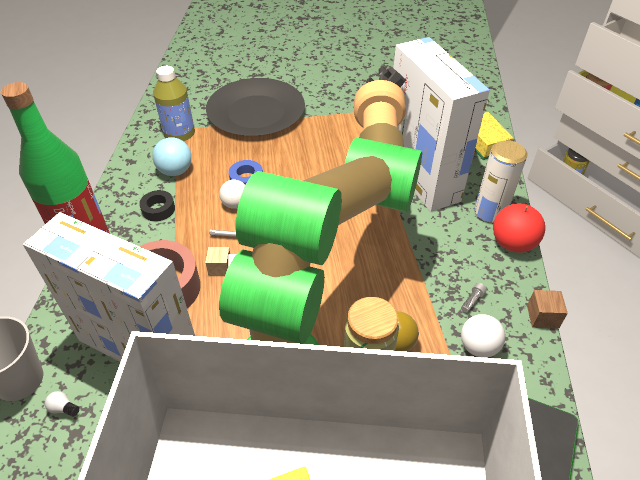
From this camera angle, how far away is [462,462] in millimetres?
667

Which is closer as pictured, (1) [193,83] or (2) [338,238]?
(2) [338,238]

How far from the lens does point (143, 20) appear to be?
8.996ft

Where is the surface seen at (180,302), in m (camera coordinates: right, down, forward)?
(-0.163, 0.073, 0.661)

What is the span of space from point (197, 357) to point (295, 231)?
17.7cm

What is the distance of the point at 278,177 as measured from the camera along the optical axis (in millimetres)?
603

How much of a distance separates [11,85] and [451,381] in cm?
60.4

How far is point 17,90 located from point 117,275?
0.846ft

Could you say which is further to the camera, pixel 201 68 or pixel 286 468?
pixel 201 68

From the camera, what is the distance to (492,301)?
826mm

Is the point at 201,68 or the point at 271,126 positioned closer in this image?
the point at 271,126

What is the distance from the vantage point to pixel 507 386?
1.943 feet

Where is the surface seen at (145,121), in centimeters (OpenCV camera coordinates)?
(-34.4, -23.3, 111.8)

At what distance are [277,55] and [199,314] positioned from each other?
0.71 meters

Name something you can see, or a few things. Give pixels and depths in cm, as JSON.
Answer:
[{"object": "bulb", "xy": [60, 404], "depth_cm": 69.6}, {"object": "ball", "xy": [231, 193], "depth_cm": 91.8}]

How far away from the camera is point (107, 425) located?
533mm

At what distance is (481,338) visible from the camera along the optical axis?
72.7 centimetres

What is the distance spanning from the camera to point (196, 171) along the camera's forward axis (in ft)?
3.33
